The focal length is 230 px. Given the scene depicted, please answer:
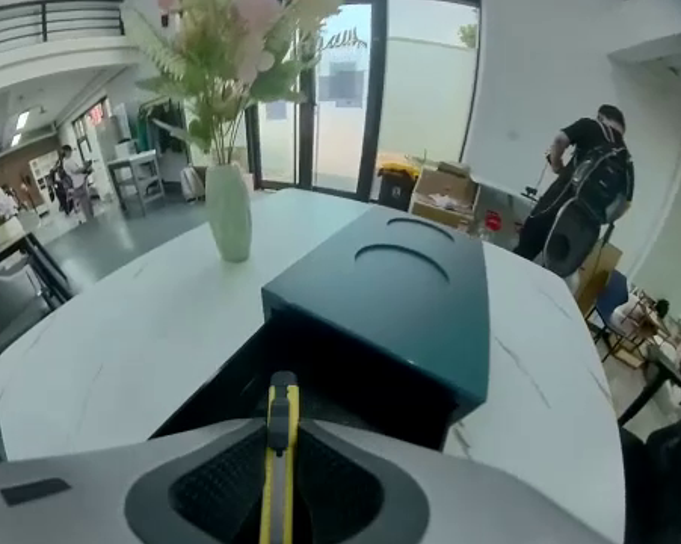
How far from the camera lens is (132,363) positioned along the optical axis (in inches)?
5.42

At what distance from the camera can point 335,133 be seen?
8.524ft

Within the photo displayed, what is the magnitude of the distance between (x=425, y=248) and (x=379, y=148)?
2.727 meters

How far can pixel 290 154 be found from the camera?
9.384 ft

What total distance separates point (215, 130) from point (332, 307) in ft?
0.683

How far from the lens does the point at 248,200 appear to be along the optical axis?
0.263 meters

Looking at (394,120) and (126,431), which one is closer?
(126,431)

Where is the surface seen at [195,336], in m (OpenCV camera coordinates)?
(-0.135, 0.058, 0.179)

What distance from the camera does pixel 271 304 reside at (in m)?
0.151

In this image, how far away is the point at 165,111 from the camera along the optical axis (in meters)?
2.341

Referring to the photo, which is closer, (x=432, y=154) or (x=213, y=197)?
(x=213, y=197)

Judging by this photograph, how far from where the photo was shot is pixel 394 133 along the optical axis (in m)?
2.428

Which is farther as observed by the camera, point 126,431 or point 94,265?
point 94,265

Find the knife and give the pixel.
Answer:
(278, 479)

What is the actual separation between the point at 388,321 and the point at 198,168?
3604mm

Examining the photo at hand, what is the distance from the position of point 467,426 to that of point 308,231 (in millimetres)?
346

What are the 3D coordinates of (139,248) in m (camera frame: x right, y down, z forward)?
(-1.955, -0.313, 1.731)

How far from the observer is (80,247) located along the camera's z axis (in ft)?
5.473

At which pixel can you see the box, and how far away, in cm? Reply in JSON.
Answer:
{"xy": [400, 298], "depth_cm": 16.1}
